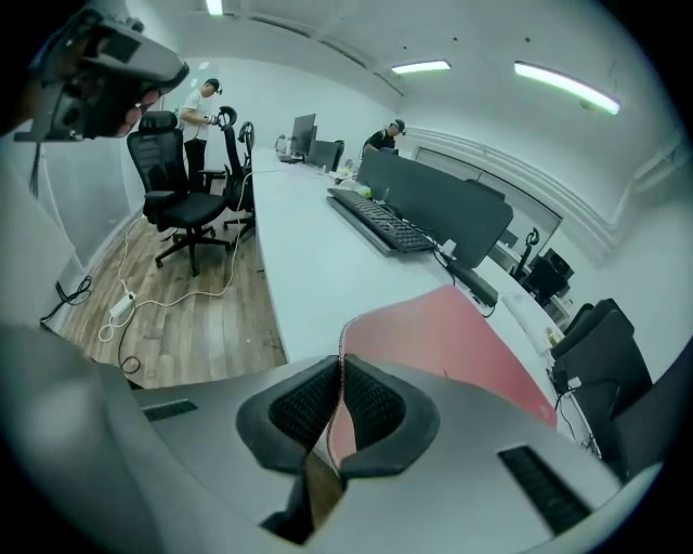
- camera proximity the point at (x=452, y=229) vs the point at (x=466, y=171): the point at (x=452, y=229)
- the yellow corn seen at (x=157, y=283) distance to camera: yellow corn not visible
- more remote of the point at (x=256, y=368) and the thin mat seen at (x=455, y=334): the point at (x=256, y=368)
